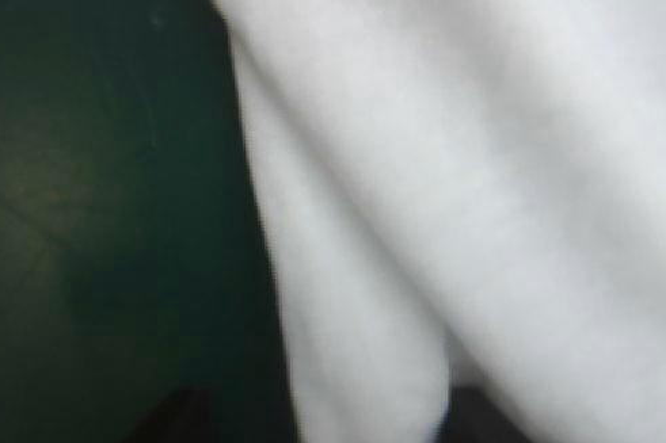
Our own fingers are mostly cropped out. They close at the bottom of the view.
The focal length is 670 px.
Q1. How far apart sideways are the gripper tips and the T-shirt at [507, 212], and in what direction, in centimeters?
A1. Right 2.5 cm.

